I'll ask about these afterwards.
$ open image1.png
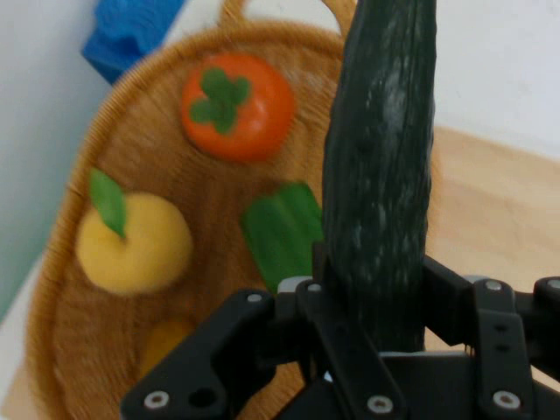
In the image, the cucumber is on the right.
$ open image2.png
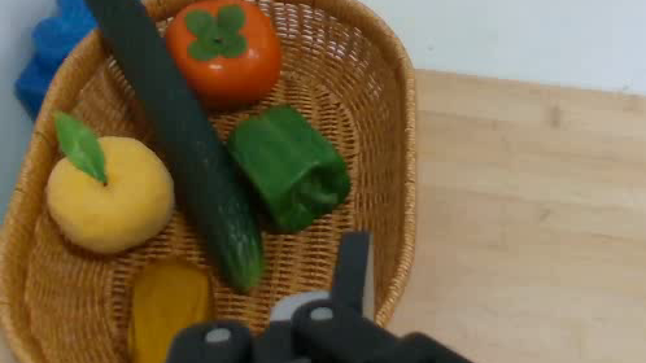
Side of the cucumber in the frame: left.
